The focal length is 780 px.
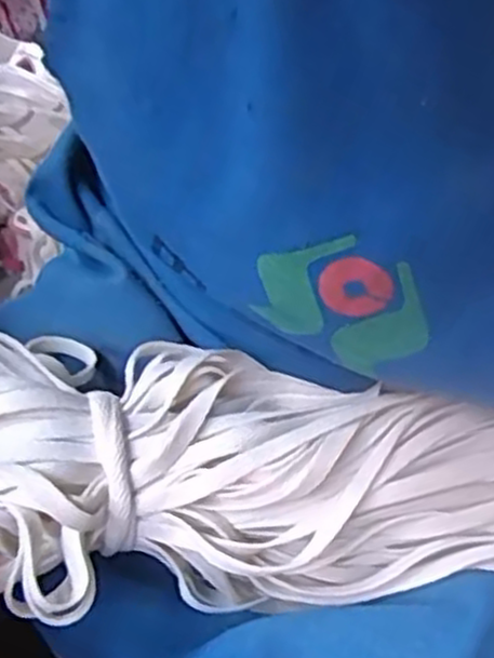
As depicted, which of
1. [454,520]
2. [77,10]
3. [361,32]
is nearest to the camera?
[361,32]

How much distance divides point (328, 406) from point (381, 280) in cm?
7.0

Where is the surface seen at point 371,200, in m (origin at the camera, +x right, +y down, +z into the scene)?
(0.039, -0.038, 0.252)

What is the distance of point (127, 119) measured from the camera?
0.284 m

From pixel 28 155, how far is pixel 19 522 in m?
0.682

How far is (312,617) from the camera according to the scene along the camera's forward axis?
0.292m

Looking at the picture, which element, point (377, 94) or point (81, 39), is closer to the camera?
point (377, 94)

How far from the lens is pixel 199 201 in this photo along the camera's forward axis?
11.19 inches

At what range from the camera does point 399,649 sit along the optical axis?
0.907 ft

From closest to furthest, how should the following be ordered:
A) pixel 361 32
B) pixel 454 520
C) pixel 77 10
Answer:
pixel 361 32 < pixel 77 10 < pixel 454 520

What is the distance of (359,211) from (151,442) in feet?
0.384

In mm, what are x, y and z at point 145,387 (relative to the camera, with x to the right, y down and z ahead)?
(-40, 25, 323)

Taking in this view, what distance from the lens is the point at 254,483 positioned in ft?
0.950

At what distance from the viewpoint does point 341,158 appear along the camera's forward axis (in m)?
0.244

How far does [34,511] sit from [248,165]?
0.449 feet

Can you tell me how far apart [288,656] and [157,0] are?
8.65 inches

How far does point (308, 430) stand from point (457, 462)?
0.060 m

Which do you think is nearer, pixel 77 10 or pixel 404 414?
pixel 77 10

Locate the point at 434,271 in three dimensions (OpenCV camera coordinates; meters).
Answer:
(0.063, -0.018, 0.263)

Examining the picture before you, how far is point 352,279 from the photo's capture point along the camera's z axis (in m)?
0.273

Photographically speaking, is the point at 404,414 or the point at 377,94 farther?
the point at 404,414

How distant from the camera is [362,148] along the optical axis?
24.1 centimetres

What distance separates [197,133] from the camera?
261 millimetres
